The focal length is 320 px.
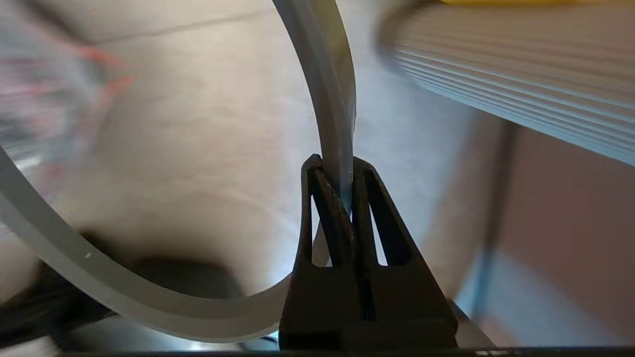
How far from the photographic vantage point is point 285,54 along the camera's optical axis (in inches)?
21.79

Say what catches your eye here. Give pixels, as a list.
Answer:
- grey hoop (332, 98)

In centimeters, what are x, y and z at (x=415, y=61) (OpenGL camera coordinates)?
(15.5, 19.2, -51.3)

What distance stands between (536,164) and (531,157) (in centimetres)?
1.9

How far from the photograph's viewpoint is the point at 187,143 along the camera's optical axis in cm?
57.5

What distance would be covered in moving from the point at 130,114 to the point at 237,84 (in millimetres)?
183

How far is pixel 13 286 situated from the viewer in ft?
1.756

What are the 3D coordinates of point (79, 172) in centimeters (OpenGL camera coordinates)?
(-40.6, 1.3, -53.1)

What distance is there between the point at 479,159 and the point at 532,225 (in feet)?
0.707

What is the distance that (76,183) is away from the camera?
536 millimetres

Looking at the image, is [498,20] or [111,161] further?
[111,161]

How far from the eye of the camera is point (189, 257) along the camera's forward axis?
2.238ft

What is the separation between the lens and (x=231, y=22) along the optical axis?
50.5cm

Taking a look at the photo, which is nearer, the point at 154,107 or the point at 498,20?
the point at 498,20

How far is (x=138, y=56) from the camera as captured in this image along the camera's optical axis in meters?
0.490

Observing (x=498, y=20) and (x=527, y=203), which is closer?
(x=498, y=20)

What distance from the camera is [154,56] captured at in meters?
0.496

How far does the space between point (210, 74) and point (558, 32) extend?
47.5 cm
